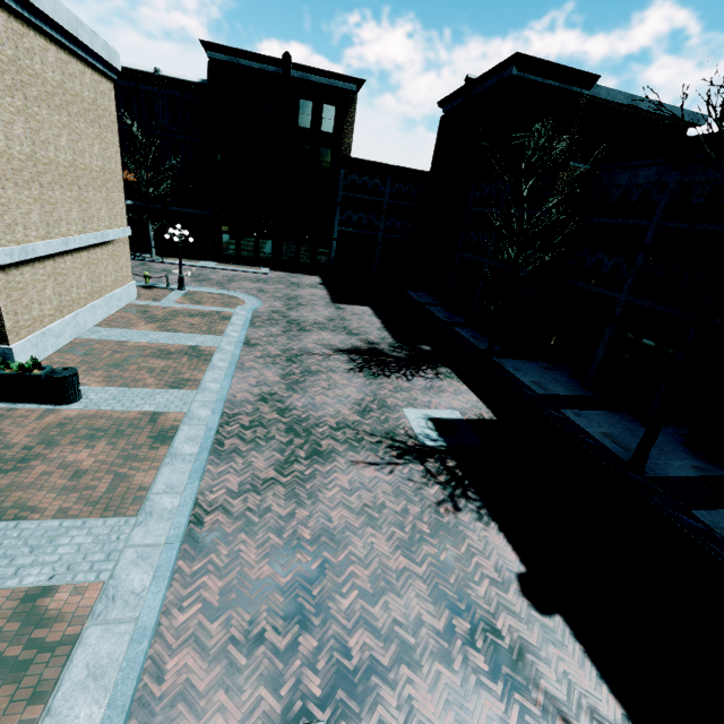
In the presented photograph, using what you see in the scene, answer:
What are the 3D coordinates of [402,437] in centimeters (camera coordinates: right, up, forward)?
(119, -224, 1076)

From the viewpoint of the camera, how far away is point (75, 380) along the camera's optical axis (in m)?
9.54

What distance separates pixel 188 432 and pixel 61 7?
1403 cm

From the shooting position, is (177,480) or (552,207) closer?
(177,480)

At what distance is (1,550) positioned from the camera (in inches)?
230

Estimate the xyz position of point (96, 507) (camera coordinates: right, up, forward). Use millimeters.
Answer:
(-5029, -2756, 6863)

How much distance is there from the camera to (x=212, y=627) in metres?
5.38

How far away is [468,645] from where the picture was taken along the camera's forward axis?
567cm

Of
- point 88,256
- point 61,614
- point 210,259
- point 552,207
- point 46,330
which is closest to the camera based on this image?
point 61,614

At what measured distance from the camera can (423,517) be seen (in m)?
7.97

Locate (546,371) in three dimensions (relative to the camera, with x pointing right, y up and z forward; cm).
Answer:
(895, -47, 1752)

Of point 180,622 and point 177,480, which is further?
point 177,480

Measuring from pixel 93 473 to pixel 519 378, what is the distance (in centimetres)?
1540

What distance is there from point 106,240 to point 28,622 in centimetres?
1505

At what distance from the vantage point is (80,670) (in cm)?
459

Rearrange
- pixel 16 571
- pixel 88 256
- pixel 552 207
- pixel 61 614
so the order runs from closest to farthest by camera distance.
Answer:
pixel 61 614 < pixel 16 571 < pixel 88 256 < pixel 552 207

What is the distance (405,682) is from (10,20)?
17.6 m

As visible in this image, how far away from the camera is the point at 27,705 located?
4258mm

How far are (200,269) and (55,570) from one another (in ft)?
85.3

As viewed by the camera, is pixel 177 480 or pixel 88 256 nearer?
pixel 177 480

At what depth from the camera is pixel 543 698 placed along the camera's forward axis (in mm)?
5152

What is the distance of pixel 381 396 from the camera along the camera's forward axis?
42.5ft

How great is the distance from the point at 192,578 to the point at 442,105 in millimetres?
35489
